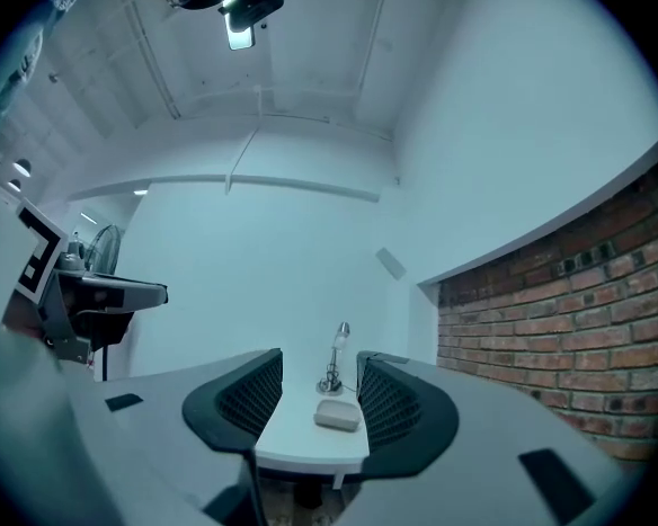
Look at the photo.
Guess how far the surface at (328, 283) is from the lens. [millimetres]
1047 millimetres
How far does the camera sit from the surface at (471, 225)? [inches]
23.4 inches
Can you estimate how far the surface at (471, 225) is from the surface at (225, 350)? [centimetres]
138.5 centimetres
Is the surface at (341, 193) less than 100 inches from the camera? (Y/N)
Y
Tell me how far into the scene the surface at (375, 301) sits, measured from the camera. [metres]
1.051 metres
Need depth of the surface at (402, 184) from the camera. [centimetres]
126.6 centimetres
